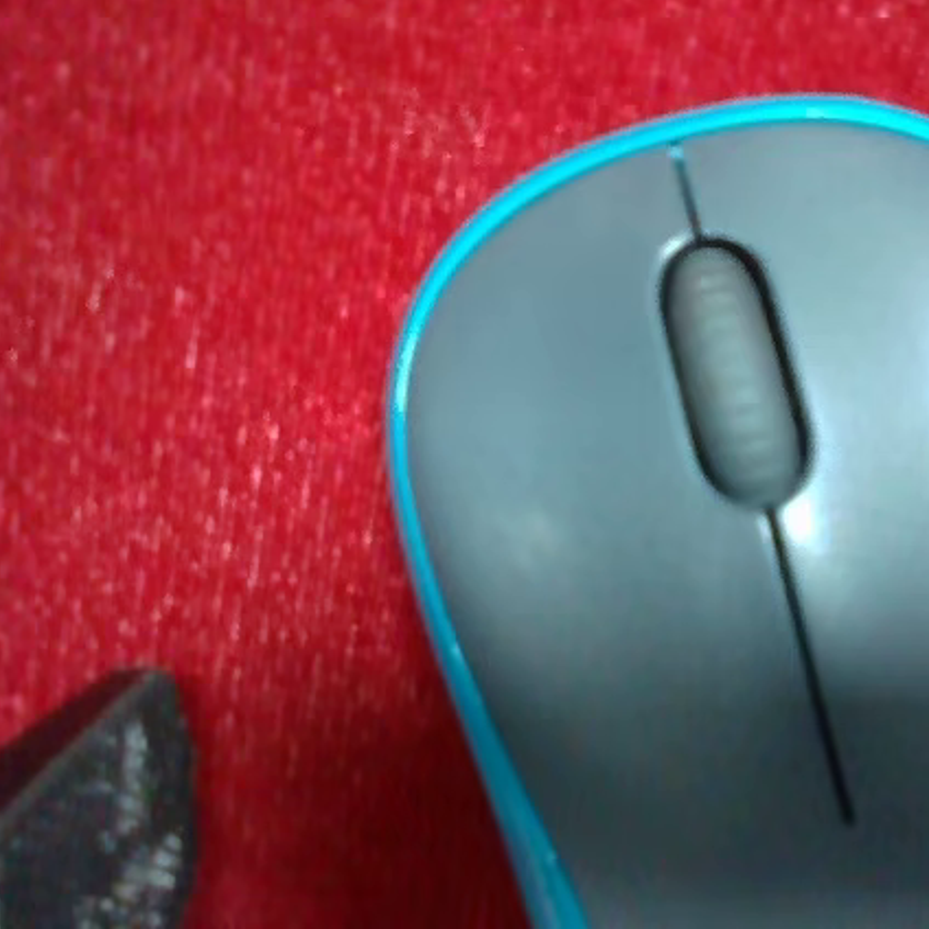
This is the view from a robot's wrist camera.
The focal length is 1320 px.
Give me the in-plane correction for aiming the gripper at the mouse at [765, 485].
right: 3 millimetres, then up: 30 millimetres
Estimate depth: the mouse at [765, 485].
100 millimetres
